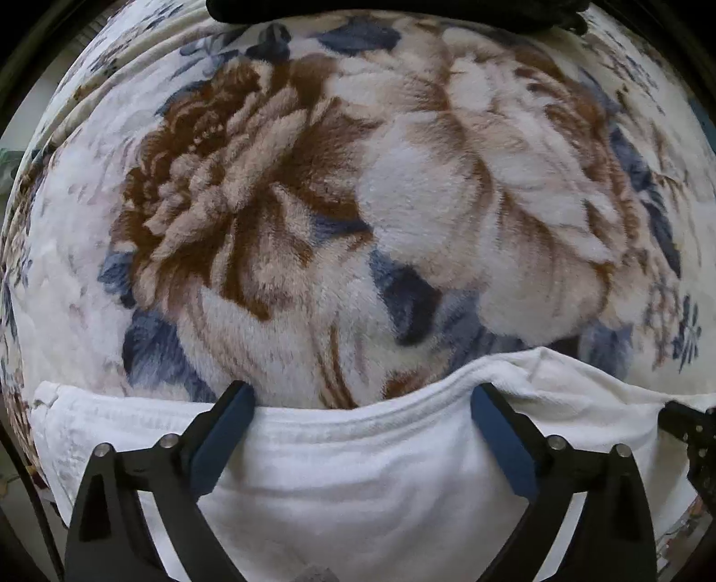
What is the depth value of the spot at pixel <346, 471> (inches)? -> 3.8
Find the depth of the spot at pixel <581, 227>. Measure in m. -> 0.102
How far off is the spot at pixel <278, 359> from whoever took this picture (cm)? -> 10.9
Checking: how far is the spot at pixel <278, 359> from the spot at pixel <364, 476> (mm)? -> 59
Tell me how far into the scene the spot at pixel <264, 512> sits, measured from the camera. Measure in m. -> 0.091
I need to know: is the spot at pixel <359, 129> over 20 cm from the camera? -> no
